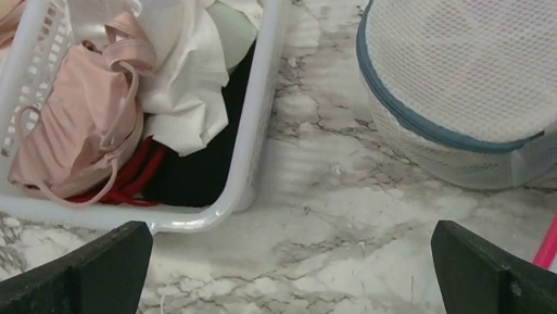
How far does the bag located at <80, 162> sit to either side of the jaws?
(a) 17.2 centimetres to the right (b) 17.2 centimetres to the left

b

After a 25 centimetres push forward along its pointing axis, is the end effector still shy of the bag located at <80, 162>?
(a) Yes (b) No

b

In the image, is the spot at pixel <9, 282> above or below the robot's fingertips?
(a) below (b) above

a

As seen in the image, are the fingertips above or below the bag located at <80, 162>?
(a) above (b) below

b

